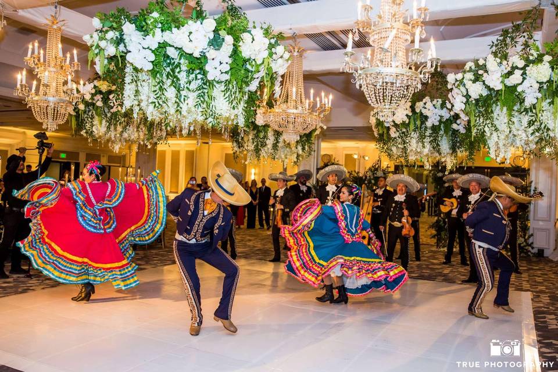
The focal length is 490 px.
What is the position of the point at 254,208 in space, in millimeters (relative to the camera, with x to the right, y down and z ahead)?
(-808, 732, 16016)

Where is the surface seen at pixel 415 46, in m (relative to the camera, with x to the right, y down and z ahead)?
(1.08, -1.10, 3.88)

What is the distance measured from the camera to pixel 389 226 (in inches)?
334

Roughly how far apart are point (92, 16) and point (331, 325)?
6129mm

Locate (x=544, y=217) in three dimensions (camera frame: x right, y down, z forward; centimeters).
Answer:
(611, 72, 1128)

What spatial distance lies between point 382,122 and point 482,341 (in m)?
3.98

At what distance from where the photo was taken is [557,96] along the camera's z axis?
4.66 metres

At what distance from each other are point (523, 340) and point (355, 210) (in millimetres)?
2188

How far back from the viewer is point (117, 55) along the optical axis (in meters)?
3.82

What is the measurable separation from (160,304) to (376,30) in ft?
12.3

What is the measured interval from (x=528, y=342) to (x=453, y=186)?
5.41 meters

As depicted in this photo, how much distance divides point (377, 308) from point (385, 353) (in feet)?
5.24

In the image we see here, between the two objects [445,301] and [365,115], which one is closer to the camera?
[445,301]

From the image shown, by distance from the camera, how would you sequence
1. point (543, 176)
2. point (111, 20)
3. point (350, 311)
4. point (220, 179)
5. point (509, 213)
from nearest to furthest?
point (111, 20), point (220, 179), point (350, 311), point (509, 213), point (543, 176)

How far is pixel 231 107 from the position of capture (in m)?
3.87

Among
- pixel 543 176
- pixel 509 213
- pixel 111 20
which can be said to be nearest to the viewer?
pixel 111 20

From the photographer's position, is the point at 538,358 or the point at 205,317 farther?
the point at 205,317

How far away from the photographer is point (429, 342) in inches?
183

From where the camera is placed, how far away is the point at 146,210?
5.84 meters

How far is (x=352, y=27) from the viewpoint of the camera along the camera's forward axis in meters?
6.63

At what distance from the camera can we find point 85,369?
3676 millimetres

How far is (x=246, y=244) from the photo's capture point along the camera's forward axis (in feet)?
37.7

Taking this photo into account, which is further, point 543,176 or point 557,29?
point 543,176
